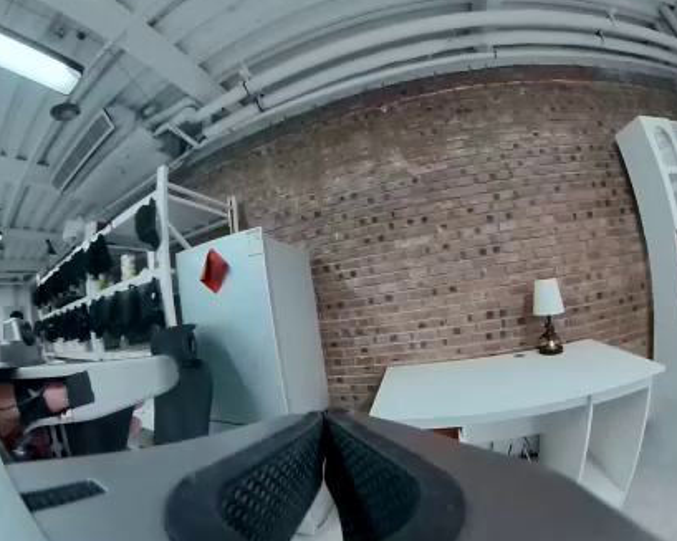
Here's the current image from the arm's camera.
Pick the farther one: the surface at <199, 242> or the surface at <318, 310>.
surface at <199, 242>
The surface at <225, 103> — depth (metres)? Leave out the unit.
1.34
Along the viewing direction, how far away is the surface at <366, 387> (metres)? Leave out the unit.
1.44
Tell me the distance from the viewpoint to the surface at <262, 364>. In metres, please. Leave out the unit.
0.95
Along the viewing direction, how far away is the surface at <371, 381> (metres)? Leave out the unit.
1.43
